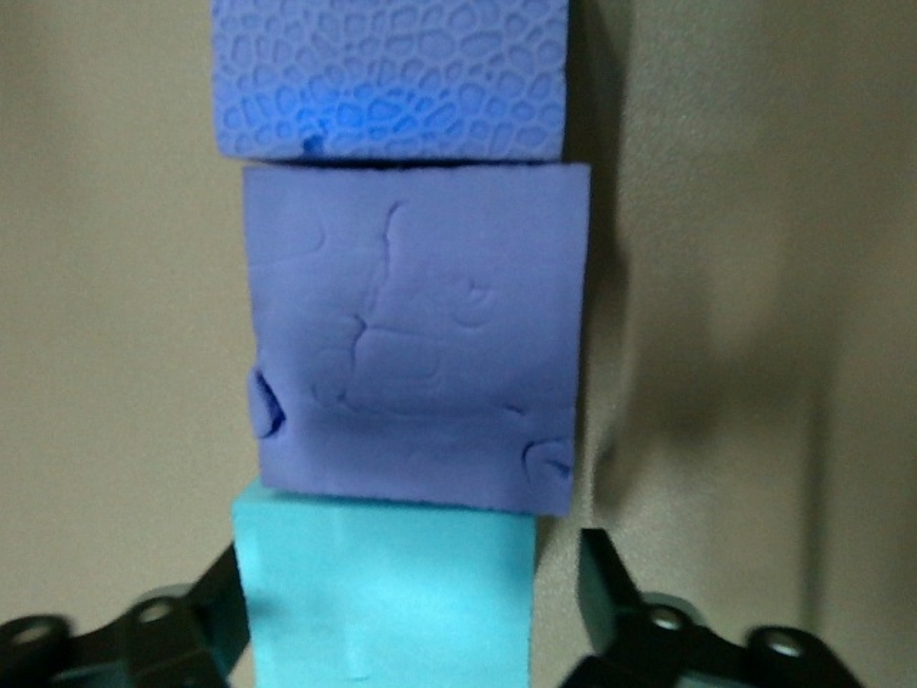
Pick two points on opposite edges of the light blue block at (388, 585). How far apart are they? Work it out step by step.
True span ≈ 5.9 cm
Opposite edges: (242, 585), (532, 585)
Apparent span = 532 - 242 = 290 px
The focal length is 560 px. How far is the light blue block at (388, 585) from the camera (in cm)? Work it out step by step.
Distance from the camera = focal length · true span / apparent span = 560 · 5.9 / 290 = 11.4 cm
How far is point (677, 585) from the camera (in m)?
0.166
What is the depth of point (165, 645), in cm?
9.4
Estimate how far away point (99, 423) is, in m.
0.172
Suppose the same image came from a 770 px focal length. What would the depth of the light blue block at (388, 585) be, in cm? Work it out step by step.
Distance from the camera = focal length · true span / apparent span = 770 · 5.9 / 290 = 15.7 cm
